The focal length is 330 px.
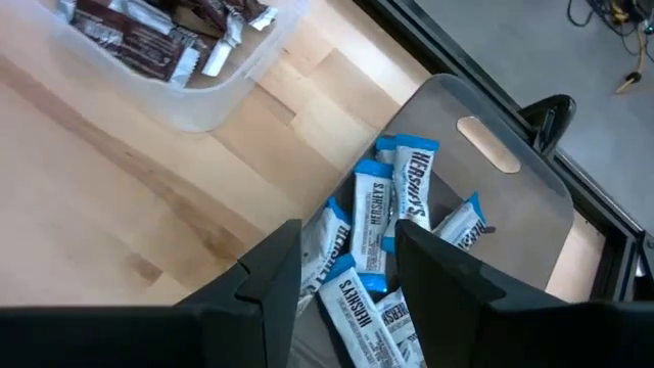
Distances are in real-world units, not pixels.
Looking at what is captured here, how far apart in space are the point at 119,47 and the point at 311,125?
13.8cm

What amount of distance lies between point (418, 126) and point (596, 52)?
2.292 m

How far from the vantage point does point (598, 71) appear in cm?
183.6

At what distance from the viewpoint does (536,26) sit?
1.756 metres

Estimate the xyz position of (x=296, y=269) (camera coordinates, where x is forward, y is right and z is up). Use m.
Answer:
(0.092, -0.008, -0.024)

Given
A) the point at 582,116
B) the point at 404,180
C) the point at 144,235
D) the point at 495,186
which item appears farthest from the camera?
the point at 582,116

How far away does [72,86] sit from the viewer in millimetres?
213

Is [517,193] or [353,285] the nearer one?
[353,285]

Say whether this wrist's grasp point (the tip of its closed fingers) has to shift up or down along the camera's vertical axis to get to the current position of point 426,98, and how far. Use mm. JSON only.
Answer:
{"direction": "up", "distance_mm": 75}

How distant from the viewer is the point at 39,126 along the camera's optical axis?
0.202m

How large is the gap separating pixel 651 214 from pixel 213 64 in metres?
2.321

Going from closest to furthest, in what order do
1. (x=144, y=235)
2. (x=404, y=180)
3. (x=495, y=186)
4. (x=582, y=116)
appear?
(x=144, y=235)
(x=404, y=180)
(x=495, y=186)
(x=582, y=116)

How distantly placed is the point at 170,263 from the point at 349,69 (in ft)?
0.676

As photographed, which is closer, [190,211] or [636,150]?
[190,211]

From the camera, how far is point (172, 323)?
3.5 centimetres

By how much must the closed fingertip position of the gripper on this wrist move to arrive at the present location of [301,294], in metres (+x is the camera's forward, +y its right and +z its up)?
(0.101, -0.025, -0.053)

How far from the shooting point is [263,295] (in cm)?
6.2

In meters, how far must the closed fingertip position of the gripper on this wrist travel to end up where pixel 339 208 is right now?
0.129

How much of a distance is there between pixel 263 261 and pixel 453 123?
0.204 metres

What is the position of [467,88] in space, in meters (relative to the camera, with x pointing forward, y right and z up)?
(0.217, 0.093, 0.061)

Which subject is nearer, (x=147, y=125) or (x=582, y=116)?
(x=147, y=125)

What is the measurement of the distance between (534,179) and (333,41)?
193 millimetres

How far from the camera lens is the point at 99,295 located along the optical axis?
19.3 centimetres

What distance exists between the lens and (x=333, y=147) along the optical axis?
10.44 inches

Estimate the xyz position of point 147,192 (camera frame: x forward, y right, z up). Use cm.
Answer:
(21.4, -11.5, -0.7)

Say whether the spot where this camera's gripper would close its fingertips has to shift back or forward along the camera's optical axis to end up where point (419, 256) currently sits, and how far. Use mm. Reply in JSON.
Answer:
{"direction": "back", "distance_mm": 25}

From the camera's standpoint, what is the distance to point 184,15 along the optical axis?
23.1 centimetres
